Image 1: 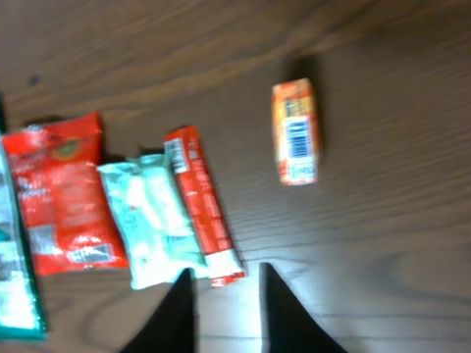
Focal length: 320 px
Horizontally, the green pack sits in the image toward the left.
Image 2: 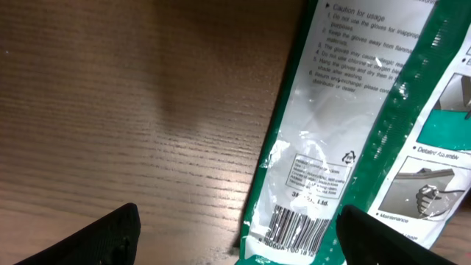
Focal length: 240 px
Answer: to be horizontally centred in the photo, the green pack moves left.
